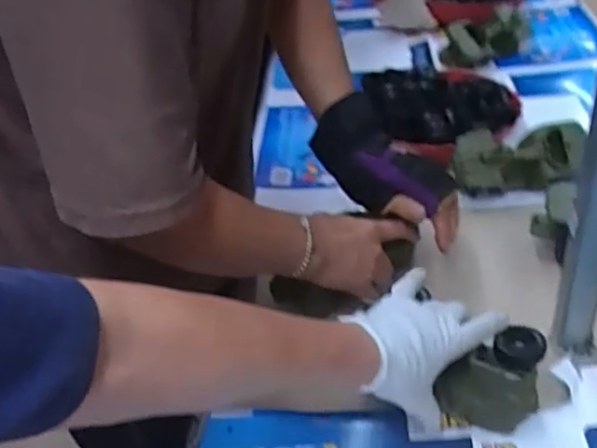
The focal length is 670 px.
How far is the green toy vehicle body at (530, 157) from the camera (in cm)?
86.8
